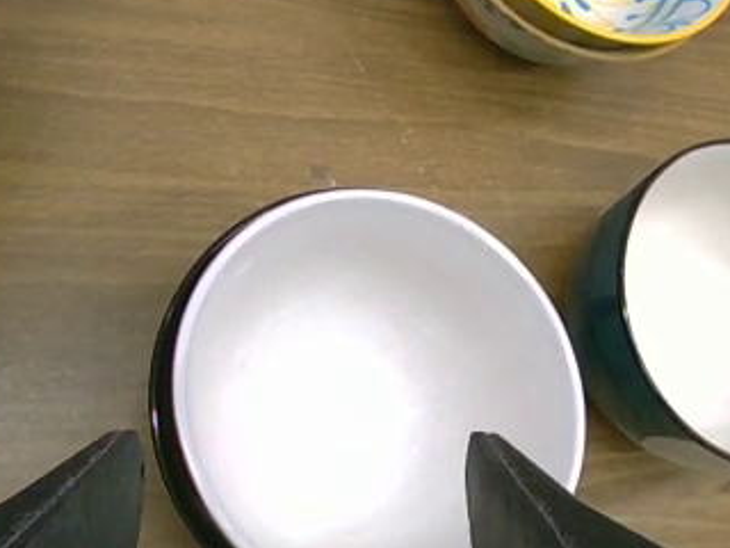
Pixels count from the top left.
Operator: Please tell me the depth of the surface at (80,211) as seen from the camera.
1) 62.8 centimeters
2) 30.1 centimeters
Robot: 2)
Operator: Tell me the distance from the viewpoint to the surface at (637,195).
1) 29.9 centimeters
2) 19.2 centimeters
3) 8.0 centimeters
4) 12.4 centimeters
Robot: 1)
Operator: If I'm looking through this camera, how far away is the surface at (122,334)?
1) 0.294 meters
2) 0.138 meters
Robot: 1)
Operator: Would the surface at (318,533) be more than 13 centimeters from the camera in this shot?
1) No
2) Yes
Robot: 2)
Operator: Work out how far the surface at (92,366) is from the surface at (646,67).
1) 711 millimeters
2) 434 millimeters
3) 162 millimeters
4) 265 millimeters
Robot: 4)
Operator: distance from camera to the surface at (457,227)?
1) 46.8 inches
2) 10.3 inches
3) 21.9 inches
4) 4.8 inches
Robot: 2)
